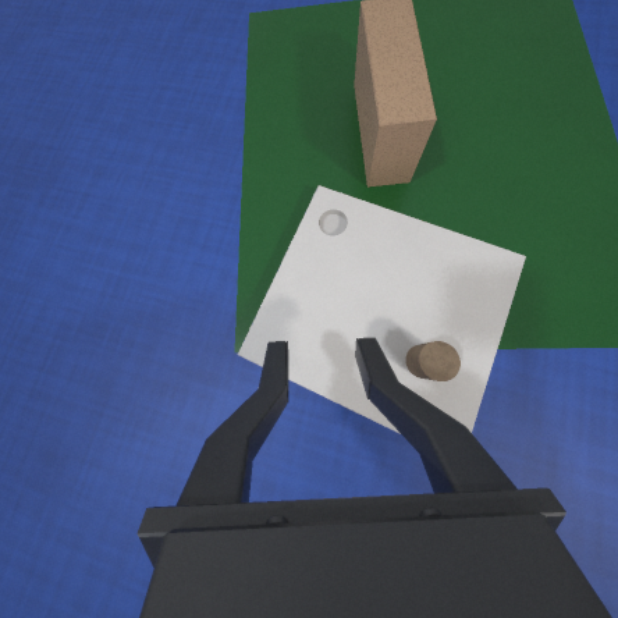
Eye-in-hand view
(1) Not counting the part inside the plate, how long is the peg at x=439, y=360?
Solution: roughly 1.2 inches
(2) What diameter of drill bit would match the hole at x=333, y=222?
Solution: roughly 0.8 inches
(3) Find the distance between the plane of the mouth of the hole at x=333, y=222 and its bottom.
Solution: roughly 0.3 inches
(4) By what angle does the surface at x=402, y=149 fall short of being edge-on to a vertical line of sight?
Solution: roughly 0°
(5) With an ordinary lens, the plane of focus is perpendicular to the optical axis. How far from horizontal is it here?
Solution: roughly 11°
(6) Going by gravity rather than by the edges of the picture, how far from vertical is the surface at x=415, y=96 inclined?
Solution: roughly 90°
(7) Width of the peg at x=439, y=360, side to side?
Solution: roughly 0.8 inches
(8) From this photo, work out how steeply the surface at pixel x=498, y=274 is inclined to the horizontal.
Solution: roughly 0°
